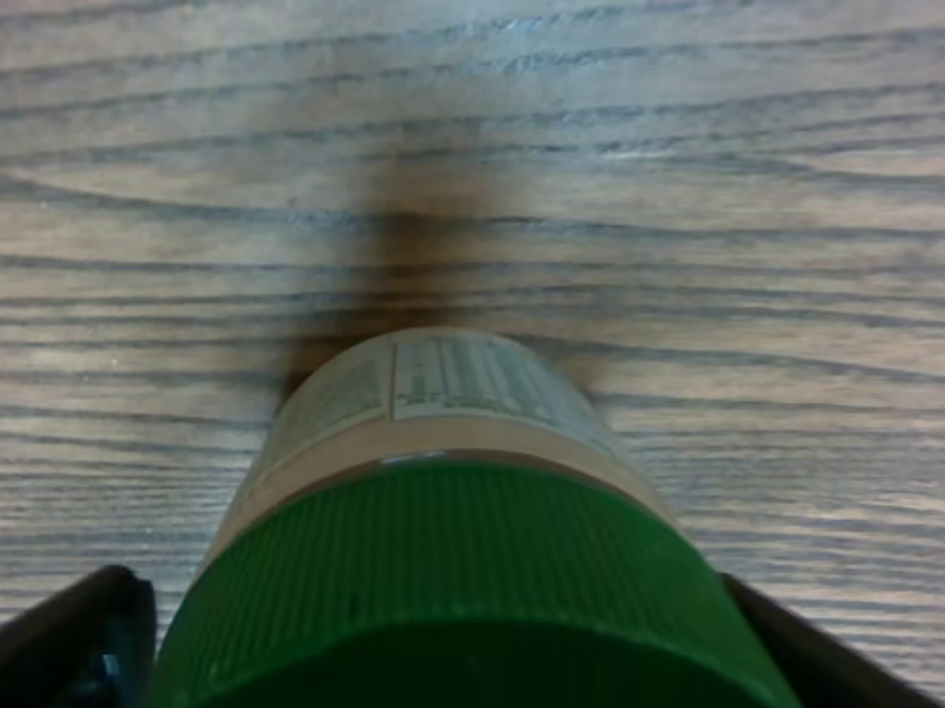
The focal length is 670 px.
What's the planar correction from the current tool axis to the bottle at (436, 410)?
Move the gripper 0.3 centimetres right and 2.9 centimetres up.

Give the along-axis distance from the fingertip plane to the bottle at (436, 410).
0.6 centimetres or so.

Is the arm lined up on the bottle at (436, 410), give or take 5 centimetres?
Yes

